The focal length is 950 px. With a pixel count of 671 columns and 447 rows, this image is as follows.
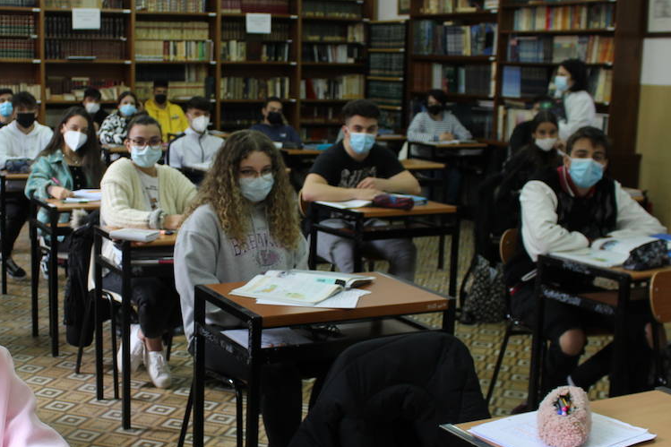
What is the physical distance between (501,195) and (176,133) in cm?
579

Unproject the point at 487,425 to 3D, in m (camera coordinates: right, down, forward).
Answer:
(0.30, 0.41, 1.94)

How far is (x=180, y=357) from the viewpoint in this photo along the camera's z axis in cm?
477

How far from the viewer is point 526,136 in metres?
7.16

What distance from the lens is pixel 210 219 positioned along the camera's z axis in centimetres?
333

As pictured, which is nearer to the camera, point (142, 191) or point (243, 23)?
point (142, 191)

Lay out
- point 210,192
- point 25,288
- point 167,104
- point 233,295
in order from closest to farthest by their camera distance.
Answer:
point 233,295 < point 210,192 < point 25,288 < point 167,104

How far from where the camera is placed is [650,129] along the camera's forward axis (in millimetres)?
8526

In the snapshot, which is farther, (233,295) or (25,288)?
(25,288)

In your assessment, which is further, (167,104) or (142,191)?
(167,104)

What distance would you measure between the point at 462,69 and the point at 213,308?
7.58 metres

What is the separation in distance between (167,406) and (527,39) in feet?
20.9

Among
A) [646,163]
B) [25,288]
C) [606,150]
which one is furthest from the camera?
[646,163]

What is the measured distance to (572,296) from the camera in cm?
380

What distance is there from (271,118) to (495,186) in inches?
165

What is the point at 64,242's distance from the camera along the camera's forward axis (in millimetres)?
4863

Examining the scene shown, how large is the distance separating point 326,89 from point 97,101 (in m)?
3.34

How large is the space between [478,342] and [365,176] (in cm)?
112

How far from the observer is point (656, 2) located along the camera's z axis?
8396 millimetres

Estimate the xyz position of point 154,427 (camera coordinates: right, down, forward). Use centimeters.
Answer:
(-74, 84, 383)

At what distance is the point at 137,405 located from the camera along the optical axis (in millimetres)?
4075

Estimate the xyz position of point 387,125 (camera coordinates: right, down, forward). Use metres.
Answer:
(0.61, -1.16, 11.48)

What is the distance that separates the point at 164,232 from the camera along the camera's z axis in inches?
155
